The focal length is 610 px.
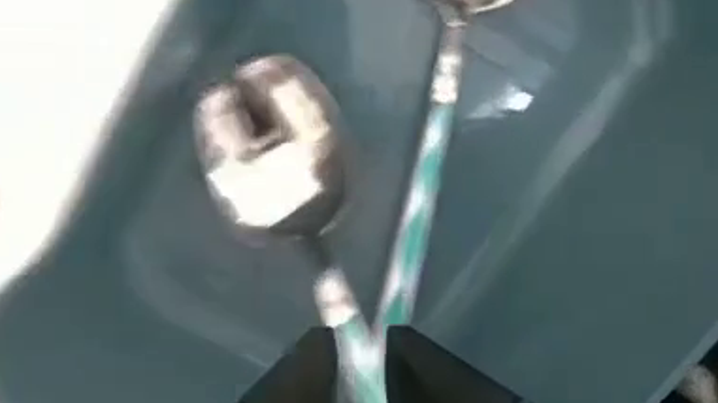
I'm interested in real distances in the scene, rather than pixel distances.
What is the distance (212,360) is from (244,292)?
0.026 metres

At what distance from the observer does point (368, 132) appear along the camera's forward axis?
201 mm

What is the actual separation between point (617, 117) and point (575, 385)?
0.283 ft

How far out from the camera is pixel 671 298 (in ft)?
0.524

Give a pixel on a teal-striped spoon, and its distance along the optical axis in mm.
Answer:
(419,211), 207 mm

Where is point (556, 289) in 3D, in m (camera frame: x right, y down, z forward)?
(0.059, 0.027, 0.189)

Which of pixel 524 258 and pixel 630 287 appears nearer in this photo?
pixel 630 287

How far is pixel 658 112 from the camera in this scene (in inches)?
7.51

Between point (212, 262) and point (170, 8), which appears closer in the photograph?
point (170, 8)

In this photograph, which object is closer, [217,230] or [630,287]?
[630,287]

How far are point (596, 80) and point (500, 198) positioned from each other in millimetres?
47

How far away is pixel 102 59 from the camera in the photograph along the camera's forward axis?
188 mm

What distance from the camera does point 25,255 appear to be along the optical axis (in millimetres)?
200

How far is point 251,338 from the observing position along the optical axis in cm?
21.3

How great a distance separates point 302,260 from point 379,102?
2.30 inches

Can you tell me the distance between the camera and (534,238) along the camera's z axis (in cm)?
20.7

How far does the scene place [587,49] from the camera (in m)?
0.200

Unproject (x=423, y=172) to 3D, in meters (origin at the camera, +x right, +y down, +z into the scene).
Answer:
(0.020, -0.009, 0.204)
